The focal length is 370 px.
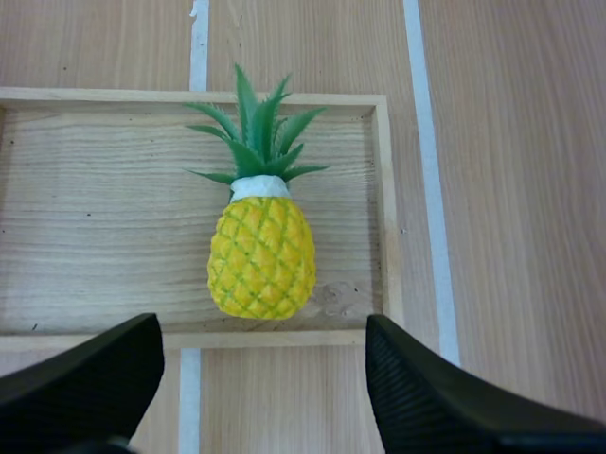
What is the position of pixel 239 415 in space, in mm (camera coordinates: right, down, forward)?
(-40, 112, 220)

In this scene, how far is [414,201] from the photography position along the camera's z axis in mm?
254

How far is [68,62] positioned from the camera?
10.19 inches

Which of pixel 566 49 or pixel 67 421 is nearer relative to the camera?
pixel 67 421

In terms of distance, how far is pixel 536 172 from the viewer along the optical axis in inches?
10.40

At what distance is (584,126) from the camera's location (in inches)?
10.80

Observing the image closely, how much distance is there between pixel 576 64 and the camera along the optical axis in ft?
0.932

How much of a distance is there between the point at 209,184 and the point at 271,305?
0.101 m

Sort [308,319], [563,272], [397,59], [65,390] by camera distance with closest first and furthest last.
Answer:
[65,390] → [308,319] → [563,272] → [397,59]

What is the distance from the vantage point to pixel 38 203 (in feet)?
0.753

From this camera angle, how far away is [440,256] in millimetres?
247

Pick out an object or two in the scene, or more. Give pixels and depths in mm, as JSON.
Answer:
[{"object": "pineapple", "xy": [262, 260], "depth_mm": 174}]

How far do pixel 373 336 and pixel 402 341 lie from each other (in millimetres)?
18

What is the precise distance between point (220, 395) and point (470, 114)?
0.851 feet

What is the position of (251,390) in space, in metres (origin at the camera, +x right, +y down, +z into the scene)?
(-0.033, 0.098, 0.223)

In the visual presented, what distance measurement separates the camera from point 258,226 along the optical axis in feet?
0.584

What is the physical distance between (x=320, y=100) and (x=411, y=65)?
88mm

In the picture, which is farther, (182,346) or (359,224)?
(359,224)
